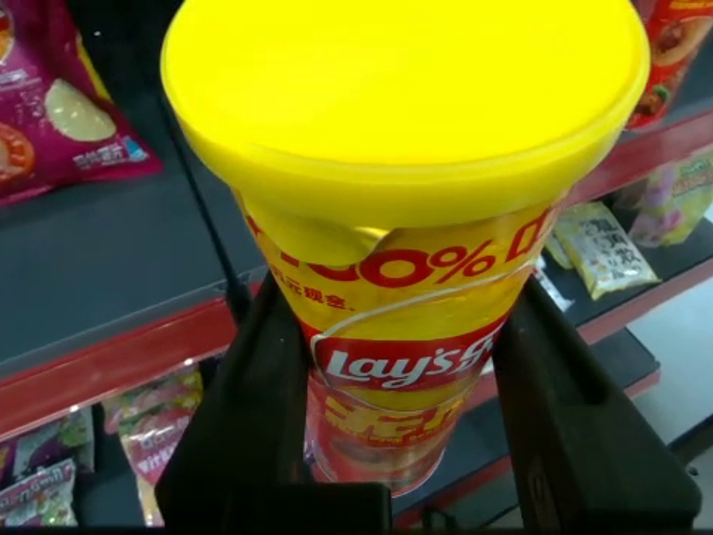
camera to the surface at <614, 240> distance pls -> 85.6 cm, roughly.
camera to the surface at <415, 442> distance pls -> 12.0 cm, roughly.
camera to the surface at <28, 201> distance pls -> 39.5 cm, roughly.
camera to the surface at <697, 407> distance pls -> 116.8 cm, roughly.
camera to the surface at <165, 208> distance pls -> 37.7 cm, roughly.
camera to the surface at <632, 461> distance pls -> 6.7 cm, roughly.
